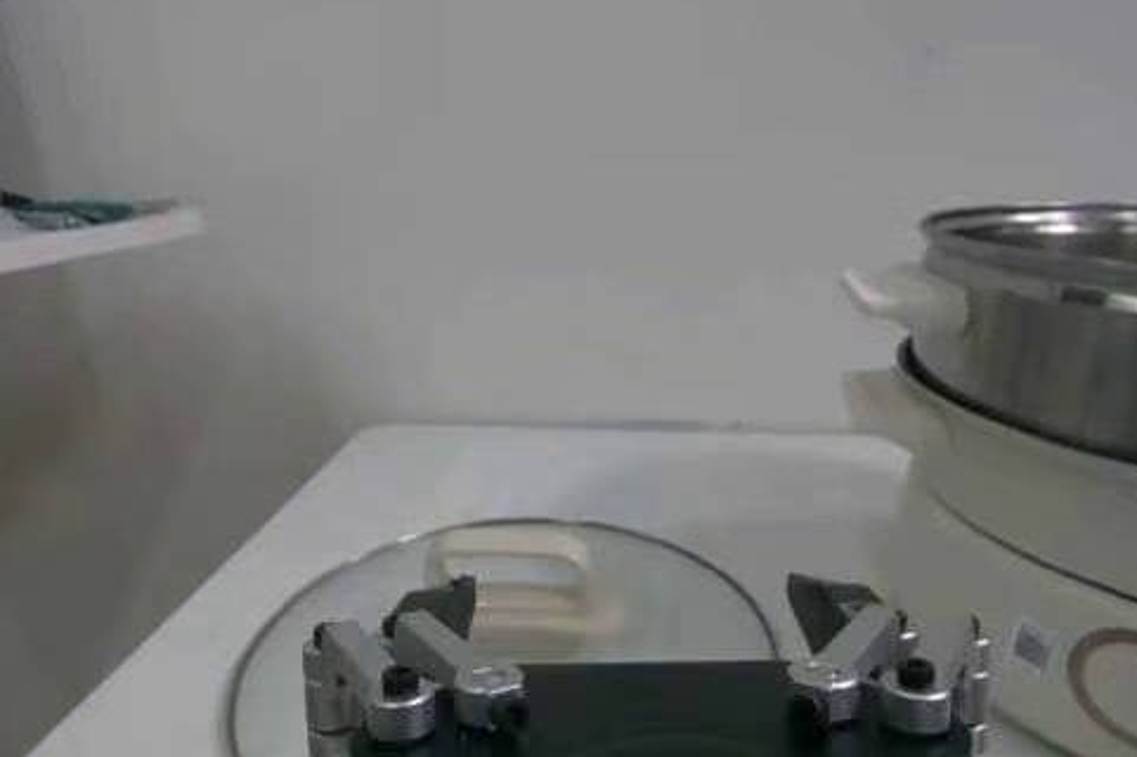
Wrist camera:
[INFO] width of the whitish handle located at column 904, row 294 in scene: 5.0 cm
